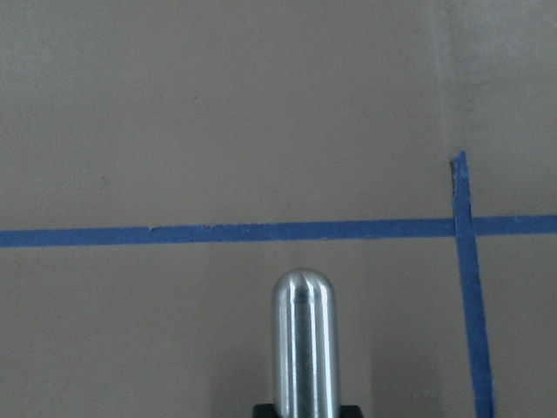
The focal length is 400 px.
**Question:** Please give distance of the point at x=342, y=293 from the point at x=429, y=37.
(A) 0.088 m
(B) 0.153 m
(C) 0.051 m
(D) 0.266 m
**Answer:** B

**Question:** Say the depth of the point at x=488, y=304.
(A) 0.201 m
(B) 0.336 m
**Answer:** A

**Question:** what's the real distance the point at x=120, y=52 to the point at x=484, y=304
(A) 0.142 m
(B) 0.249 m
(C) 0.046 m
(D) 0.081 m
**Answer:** B

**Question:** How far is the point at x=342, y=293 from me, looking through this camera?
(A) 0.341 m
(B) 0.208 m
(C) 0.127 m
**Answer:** B

